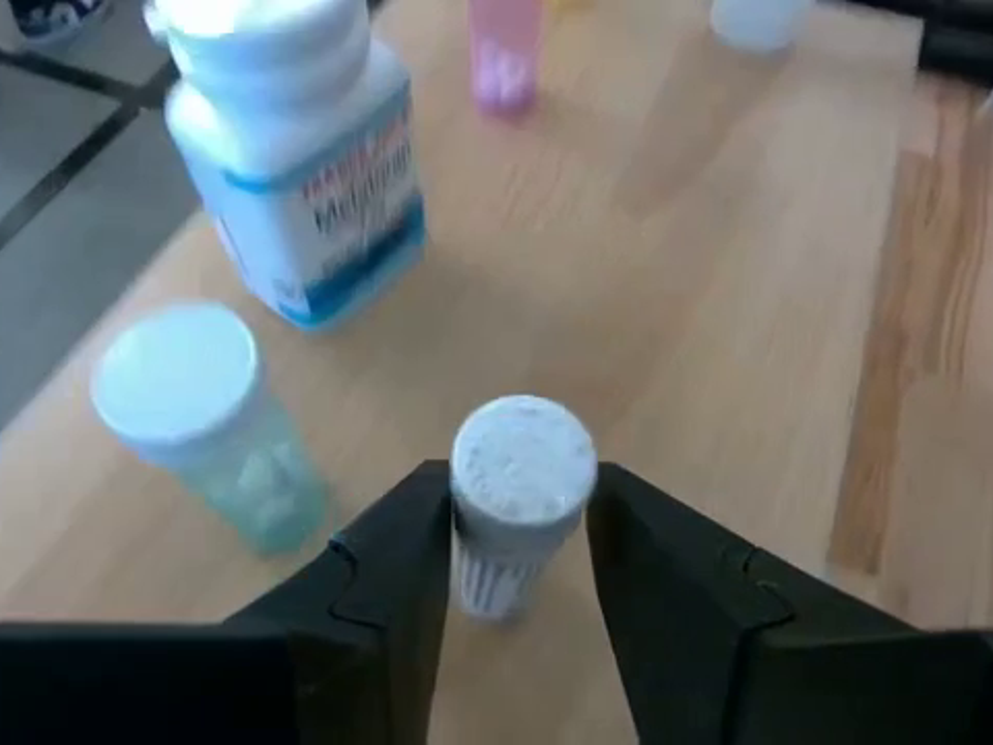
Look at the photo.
left/right + up/down from the tool axis to the slim white-capped bottle at (524,460)
Report lengths in centimetres. Answer: 0.3 cm left / 1.4 cm up
Sideways and up-down adjustment to point the claw at the green bottle at (197,414), in centimetres? Answer: 5.2 cm left / 1.4 cm up
Is the big bottle at (301,168) within a radius of 4.1 cm around the gripper fingertips? (Y/N) Answer: N
How much more forward travel do the fingers need to be level with the pink bottle at (503,50), in centimetres? Answer: 14.4 cm
aligned with the pink bottle at (503,50) within 4 cm? (Y/N) Answer: N
